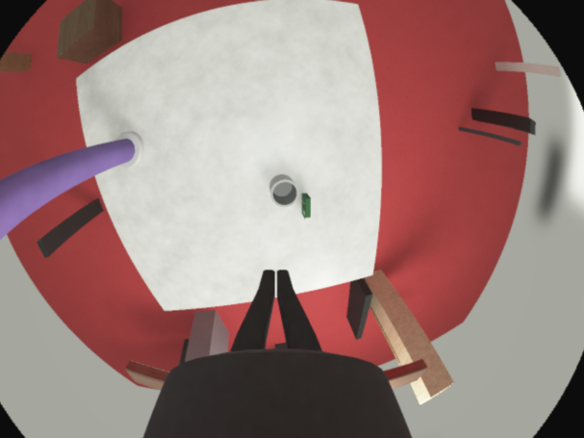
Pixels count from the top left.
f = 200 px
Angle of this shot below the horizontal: 63°
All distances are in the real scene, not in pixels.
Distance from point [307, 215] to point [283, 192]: 79 millimetres
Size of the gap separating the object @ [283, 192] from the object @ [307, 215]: 21 millimetres
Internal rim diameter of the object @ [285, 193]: 51 millimetres
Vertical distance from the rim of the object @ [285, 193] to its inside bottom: 55 millimetres
